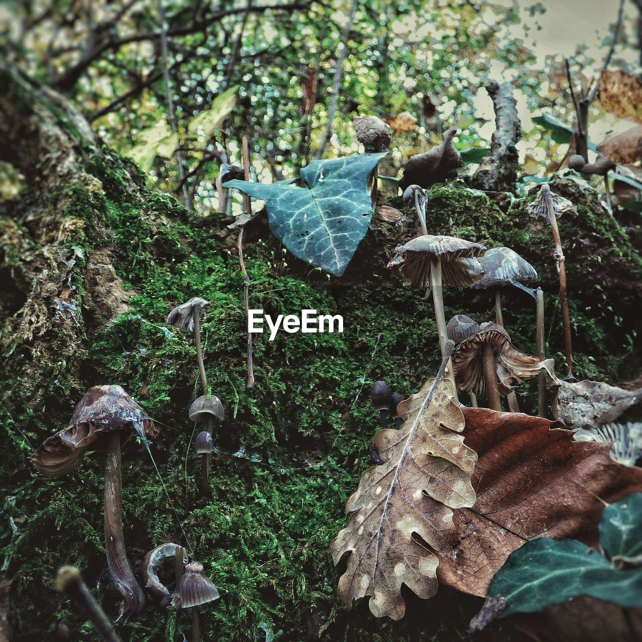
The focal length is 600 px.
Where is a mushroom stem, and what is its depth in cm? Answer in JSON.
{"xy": [116, 529], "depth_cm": 20.4}
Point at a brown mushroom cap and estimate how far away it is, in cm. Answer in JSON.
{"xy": [91, 428], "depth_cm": 19.8}
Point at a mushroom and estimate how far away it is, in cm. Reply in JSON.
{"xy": [69, 451], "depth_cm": 20.4}
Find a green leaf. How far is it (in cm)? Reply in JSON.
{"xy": [321, 209], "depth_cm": 27.9}
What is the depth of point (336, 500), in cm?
22.4
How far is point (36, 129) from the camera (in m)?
0.354
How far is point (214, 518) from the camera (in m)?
0.218
